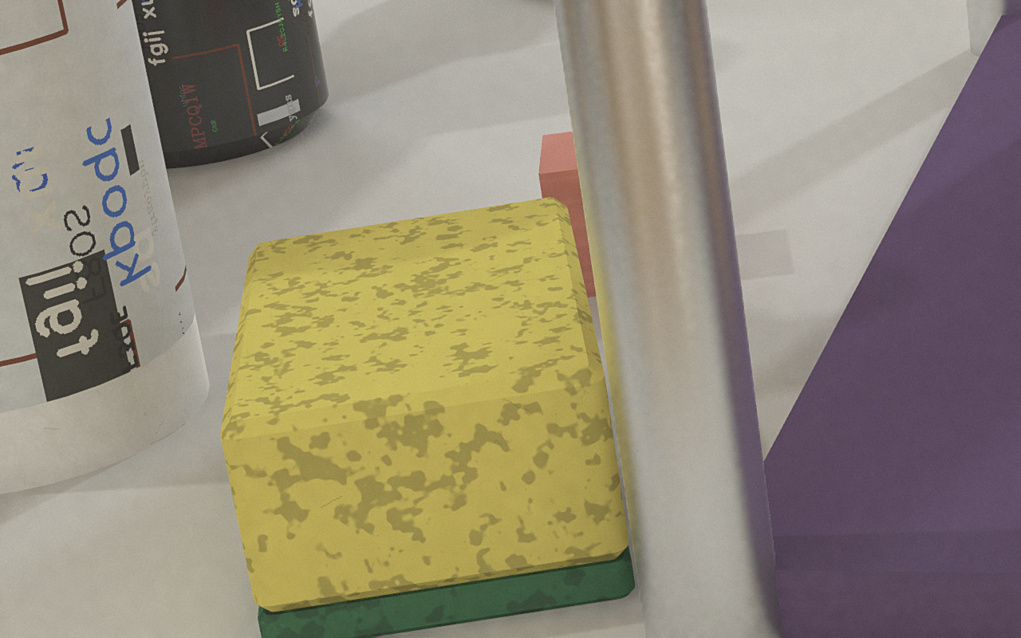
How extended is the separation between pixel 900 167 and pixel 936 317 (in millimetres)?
118

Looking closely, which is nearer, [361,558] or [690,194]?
[690,194]

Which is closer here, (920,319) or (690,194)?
(690,194)

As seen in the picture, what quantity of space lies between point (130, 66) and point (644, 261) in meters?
0.15

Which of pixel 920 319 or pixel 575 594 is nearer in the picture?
pixel 575 594

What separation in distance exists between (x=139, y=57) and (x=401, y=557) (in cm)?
12.9

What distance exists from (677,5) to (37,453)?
0.17 meters

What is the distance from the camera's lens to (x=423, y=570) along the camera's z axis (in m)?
0.37

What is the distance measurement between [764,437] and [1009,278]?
0.06 m

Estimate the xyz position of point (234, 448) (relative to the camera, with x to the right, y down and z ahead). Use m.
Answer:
(-0.039, 0.018, 0.360)

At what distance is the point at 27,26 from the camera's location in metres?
0.42

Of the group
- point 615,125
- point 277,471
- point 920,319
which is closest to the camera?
point 615,125

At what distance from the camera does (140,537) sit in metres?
0.42

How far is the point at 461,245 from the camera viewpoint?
1.375 ft

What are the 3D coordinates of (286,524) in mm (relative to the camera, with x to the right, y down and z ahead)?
(-32, 30, 364)

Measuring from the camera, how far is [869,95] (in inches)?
23.42

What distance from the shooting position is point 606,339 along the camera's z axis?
1.106 ft

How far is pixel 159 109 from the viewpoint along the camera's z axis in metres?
0.61

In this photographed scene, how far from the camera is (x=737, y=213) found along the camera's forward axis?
0.53 metres

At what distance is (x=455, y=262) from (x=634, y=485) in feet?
0.26

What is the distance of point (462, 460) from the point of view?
0.36 meters

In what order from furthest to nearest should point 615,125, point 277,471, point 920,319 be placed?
1. point 920,319
2. point 277,471
3. point 615,125

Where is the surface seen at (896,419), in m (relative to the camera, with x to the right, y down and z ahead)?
(0.060, 0.016, 0.391)
